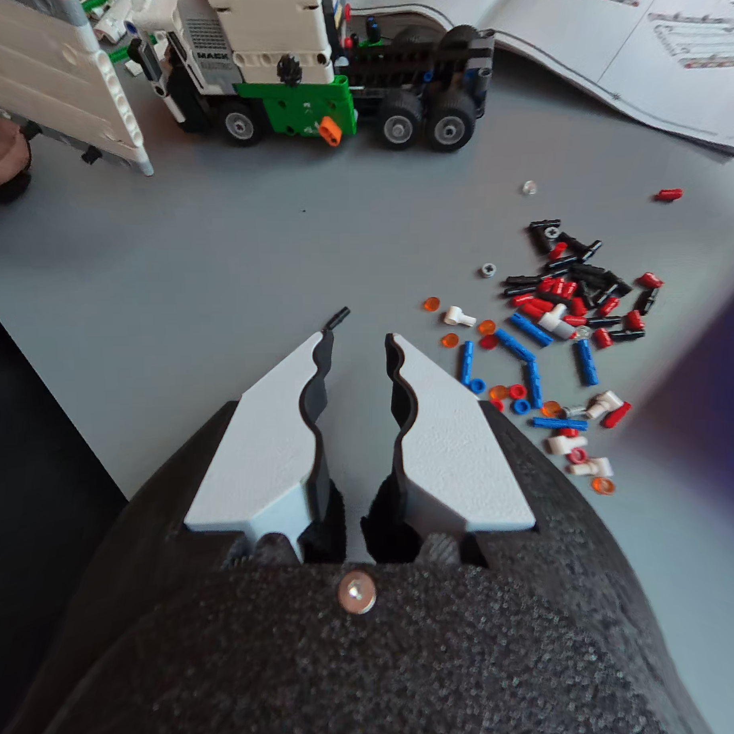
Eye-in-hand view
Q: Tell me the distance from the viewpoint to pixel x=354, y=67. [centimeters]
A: 20.2 cm
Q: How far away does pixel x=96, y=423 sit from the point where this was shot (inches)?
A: 7.4 in
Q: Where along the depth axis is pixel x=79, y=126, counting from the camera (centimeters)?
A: 15.9 cm
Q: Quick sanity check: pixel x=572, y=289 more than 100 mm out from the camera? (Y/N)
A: Y
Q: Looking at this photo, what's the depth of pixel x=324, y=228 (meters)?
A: 0.210 m
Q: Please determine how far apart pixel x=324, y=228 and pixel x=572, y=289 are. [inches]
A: 5.9 in
